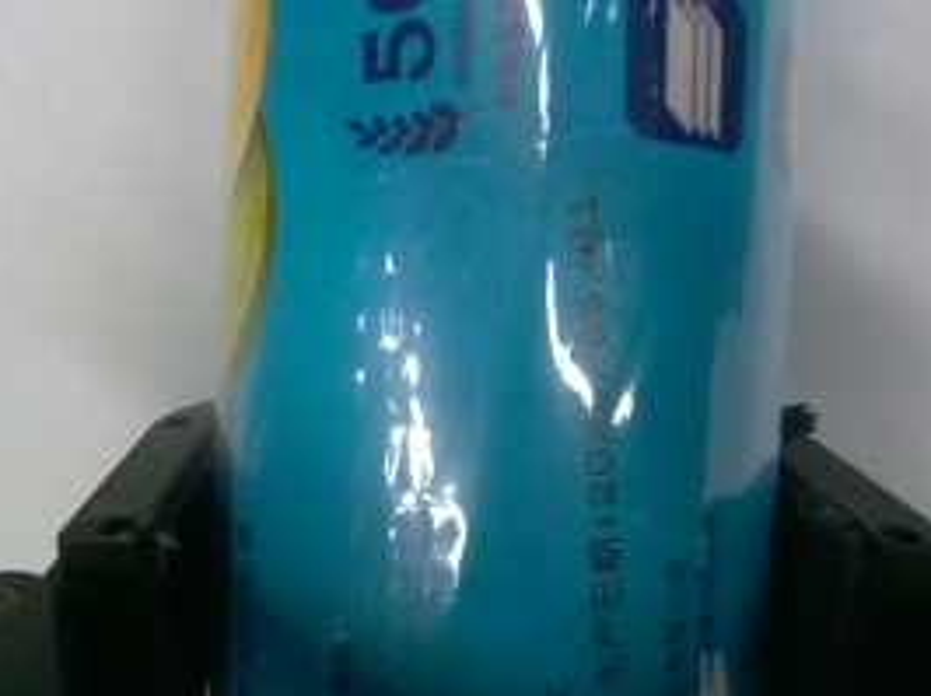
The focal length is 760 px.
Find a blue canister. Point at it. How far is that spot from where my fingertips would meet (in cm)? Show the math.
Where the fingertips would meet: pixel (450, 463), depth ≈ 11.2 cm
Blue canister: pixel (509, 267), depth ≈ 5.1 cm
Ahead = object depth - fingertip depth = 5.1 - 11.2 = -6.1 cm
Right of the fingertips ≈ -0.1 cm
Down from the fingertips ≈ -1.7 cm
Total distance = sqrt(ahead^2 + right^2 + down^2) = sqrt((-6.1)^2 + (-0.1)^2 + (-1.7)^2) = 6.3 cm
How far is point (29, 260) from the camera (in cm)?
12.4
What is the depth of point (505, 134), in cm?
5.0
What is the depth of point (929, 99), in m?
0.114
